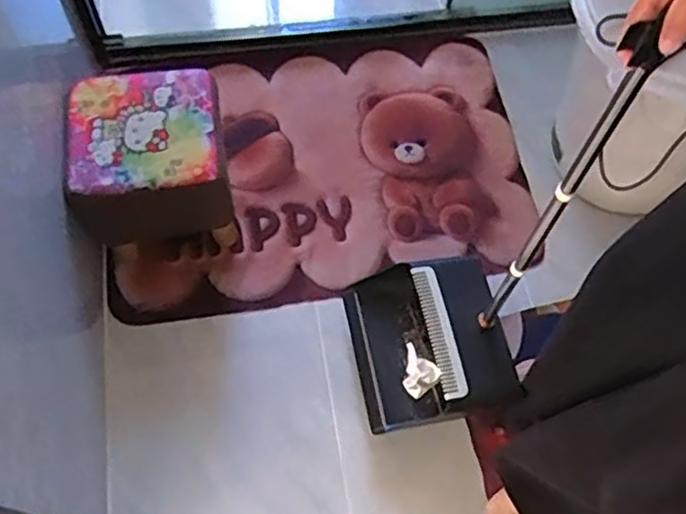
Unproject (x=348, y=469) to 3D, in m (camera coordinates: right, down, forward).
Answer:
(0.009, 0.351, 1.129)

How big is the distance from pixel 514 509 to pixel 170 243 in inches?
30.31

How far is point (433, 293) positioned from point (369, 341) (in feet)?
0.449

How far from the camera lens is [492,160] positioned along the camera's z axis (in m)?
1.447

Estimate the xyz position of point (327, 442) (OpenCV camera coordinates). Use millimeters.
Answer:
(-26, 320, 1180)

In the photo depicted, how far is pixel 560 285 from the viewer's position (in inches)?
52.18

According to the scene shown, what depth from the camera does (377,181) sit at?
4.621 ft

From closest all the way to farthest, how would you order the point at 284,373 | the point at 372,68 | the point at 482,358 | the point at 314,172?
the point at 482,358 < the point at 284,373 < the point at 314,172 < the point at 372,68

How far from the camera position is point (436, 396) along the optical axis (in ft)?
3.816

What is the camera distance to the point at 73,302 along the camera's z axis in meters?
1.337

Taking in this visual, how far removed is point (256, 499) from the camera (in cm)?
114.2

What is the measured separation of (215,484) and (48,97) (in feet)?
2.411

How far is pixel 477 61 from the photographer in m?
1.583

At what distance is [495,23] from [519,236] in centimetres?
59.8

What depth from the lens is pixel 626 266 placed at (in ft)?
2.465

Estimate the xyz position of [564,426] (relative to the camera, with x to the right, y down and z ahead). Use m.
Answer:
(0.284, 0.217, 0.877)

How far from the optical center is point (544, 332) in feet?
4.115

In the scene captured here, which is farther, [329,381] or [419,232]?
[419,232]

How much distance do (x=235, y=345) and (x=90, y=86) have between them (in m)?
0.525

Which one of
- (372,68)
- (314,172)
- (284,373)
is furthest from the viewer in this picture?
(372,68)

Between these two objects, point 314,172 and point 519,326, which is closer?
point 519,326

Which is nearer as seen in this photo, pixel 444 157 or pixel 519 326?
pixel 519 326

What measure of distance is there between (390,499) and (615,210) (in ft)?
2.232
